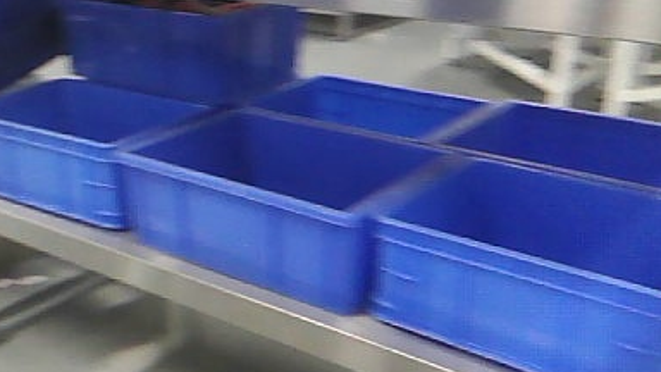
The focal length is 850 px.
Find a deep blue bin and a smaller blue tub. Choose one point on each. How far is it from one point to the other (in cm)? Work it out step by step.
Deep blue bin: pixel (207, 61), depth ≈ 168.6 cm
Smaller blue tub: pixel (383, 109), depth ≈ 175.6 cm
Difference across the image ≈ 36.9 cm
Depth difference = 175.6 − 168.6 = 7.0 cm
Straight-line distance = √(difference across the image² + depth difference²) = √(36.9² + 7.0²) = 37.6 cm
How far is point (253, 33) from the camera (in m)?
1.72
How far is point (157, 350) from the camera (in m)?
1.92
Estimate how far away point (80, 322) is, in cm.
203.8
